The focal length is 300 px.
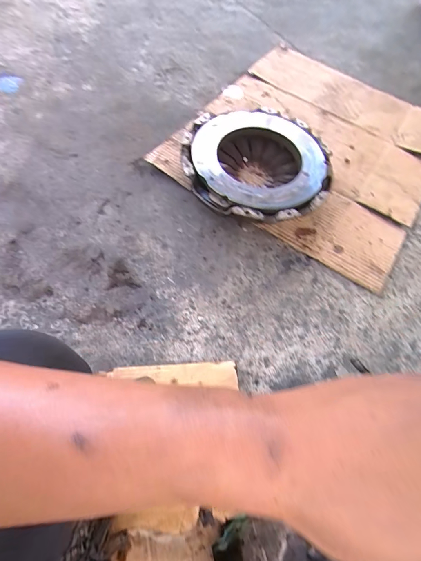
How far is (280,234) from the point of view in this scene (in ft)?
1.983

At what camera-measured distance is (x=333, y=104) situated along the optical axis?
806mm

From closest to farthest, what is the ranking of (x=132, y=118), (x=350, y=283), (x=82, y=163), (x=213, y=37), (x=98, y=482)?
(x=98, y=482) → (x=350, y=283) → (x=82, y=163) → (x=132, y=118) → (x=213, y=37)

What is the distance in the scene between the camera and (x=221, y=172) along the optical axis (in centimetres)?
60.4

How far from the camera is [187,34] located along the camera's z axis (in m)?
0.902

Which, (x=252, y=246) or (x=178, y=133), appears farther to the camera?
(x=178, y=133)

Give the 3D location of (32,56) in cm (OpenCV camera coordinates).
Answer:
(-47.1, -59.5, 80.0)

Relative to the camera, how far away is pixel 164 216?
23.80 inches

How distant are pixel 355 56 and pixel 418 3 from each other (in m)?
0.467

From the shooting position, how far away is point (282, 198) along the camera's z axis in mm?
574

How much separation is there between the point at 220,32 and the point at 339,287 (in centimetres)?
87.7

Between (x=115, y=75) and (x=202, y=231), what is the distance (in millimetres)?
544

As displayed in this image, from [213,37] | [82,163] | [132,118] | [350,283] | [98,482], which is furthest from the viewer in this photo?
[213,37]

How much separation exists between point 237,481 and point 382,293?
548 millimetres

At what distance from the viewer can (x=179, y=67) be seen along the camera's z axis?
0.827 metres

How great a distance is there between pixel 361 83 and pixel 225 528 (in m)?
1.053

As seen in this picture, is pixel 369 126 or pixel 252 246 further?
pixel 369 126

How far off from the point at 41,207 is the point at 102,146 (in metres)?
0.202

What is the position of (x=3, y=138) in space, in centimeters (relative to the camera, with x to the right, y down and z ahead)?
(-45.2, -31.0, 65.7)

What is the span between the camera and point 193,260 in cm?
55.9

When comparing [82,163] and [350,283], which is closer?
[350,283]

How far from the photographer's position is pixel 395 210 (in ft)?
2.106

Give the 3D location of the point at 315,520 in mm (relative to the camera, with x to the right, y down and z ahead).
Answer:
(38, 87, 110)
